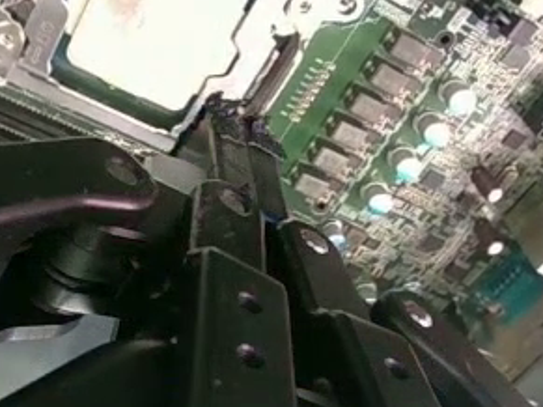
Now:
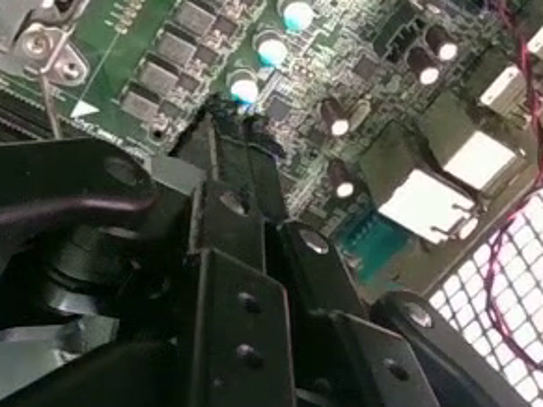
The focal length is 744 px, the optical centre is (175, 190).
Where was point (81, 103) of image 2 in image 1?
hidden
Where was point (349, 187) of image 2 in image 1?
[500, 246]
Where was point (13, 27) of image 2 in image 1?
hidden
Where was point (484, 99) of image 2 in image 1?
out of view
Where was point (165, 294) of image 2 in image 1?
on the gripper
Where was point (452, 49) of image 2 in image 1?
out of view
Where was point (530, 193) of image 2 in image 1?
out of view
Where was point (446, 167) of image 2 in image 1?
out of view
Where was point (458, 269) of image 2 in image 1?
out of view
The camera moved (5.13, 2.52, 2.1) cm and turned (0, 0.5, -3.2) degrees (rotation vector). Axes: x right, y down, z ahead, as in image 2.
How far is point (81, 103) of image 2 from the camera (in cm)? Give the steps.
In image 1: hidden, so can't triangulate
Depth ≈ 22.1 cm
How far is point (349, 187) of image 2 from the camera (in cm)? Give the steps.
In image 1: (500, 246)
Lens distortion: small
Without the rotation = (500, 246) rotated by (0, -0.5, 3.2) degrees = (489, 264)
Shift in x = 489 - 349 = 140 px
Pixels from centre = 489 - 175 = 314 px
Depth = (focal length · move right - pixels from centre · move ahead) / shift = (744 · 5.13 - 314 · 2.1) / 140 = (3816.72 - 659.4) / 140 = 3157.32 / 140 = 22.6 cm
